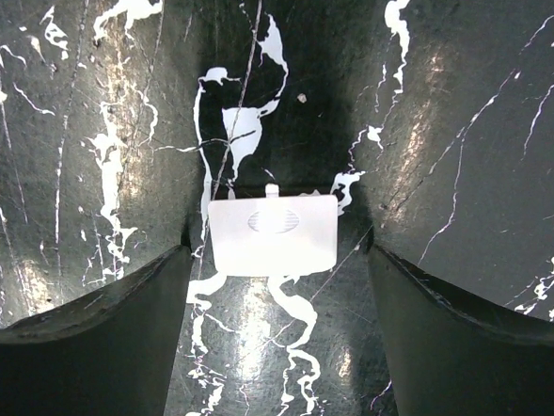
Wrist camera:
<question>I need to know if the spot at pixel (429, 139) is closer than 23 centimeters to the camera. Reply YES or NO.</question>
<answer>YES.</answer>
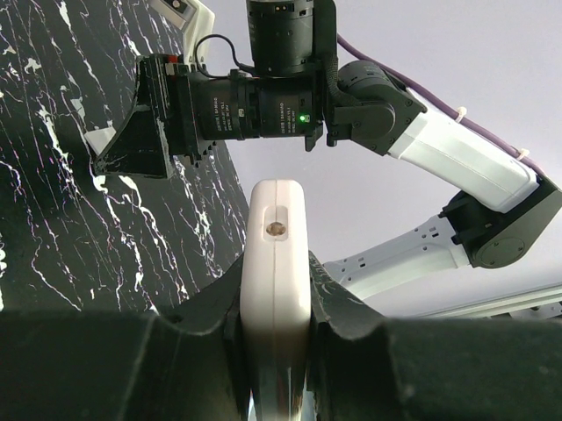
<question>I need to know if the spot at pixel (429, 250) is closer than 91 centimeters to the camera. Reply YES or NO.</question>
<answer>YES.</answer>
